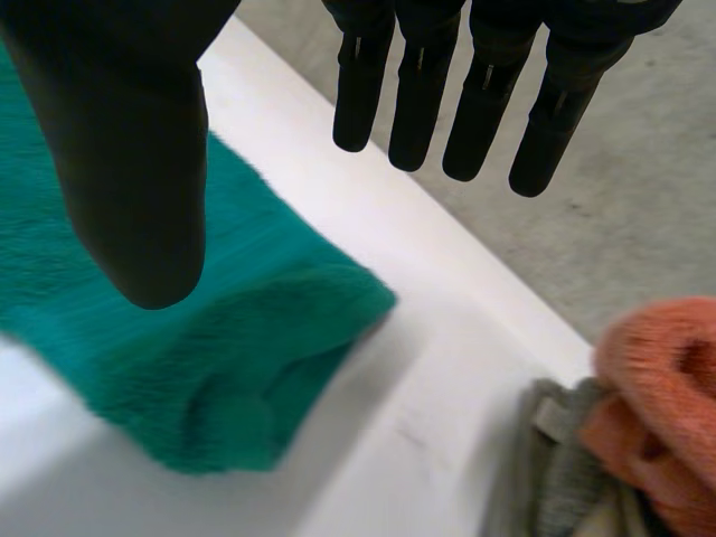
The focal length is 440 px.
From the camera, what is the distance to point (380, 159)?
0.559m

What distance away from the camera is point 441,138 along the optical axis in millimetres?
571
